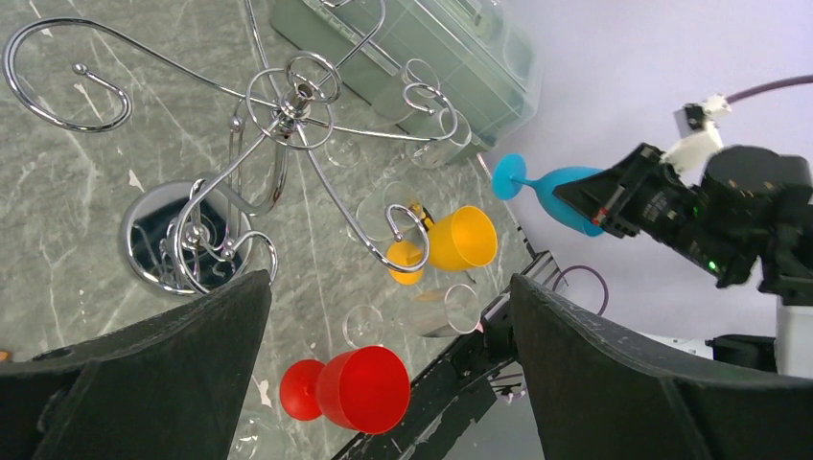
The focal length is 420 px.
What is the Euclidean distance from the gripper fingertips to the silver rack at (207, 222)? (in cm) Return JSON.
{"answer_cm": 42.0}
